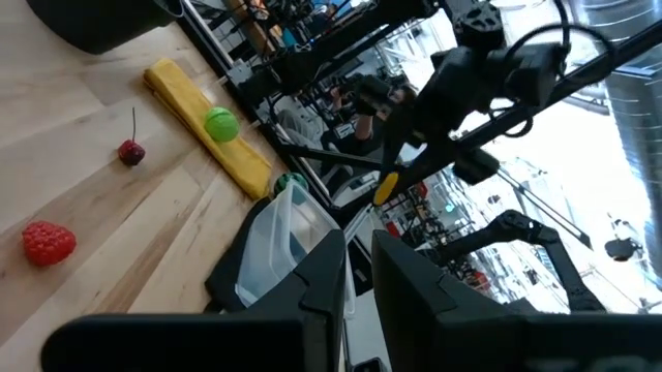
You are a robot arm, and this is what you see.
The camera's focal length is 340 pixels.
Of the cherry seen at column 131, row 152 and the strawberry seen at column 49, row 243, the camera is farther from the cherry.
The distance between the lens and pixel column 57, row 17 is 31.5 centimeters.
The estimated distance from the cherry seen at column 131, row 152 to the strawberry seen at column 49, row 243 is 13.5 centimeters.
